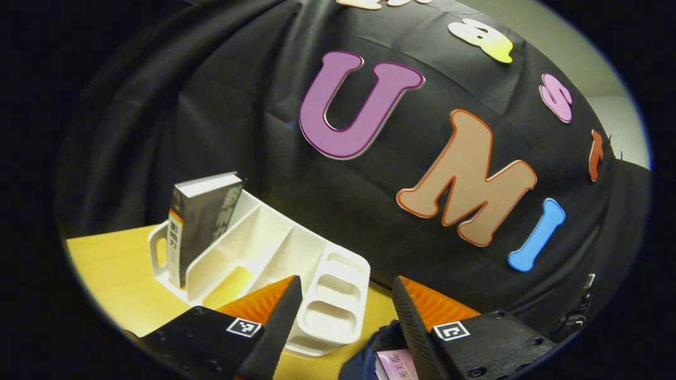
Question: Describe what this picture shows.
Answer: A fisheye view past two black and orange gripper fingers shows a white compartmented holder with a dark book in it on a yellow surface, in front of a black cloth backdrop with colourful letters, and a dark item with a pink part near the bottom edge.

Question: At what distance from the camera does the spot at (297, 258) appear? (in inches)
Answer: 15.4 inches

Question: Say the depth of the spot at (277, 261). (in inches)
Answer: 15.3 inches

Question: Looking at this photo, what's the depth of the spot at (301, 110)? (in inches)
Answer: 17.8 inches

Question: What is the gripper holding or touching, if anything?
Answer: Nothing that can be clearly seen.

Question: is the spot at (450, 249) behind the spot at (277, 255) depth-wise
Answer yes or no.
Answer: yes

